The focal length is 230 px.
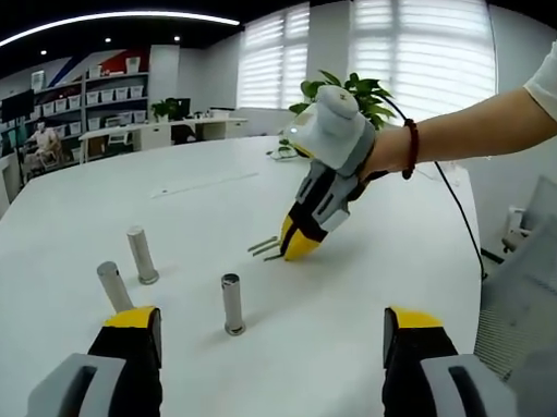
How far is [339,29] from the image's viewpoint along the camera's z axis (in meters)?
2.213

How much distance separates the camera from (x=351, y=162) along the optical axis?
0.680ft

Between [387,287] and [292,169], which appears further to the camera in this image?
[292,169]

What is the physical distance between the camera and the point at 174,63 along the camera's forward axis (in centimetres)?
420.9

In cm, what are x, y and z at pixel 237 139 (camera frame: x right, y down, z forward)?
(-22.0, -37.0, 119.2)

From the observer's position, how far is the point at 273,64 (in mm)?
3264

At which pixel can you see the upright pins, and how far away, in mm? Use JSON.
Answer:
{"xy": [232, 305], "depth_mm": 167}

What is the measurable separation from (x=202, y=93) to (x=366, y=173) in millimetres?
5880

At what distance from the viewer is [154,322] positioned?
3.20 inches

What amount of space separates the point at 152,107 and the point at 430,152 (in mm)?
3560

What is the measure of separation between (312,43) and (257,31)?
4.825 ft

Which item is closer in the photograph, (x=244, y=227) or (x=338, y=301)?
(x=338, y=301)

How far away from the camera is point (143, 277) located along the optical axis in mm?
216

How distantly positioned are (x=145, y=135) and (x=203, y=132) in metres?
1.401

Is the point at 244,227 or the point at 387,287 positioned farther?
the point at 244,227

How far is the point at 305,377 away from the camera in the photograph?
14.5cm

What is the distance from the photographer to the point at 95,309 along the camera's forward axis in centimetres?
16.5

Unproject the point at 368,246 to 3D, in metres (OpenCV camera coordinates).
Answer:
(0.137, 0.057, 0.329)
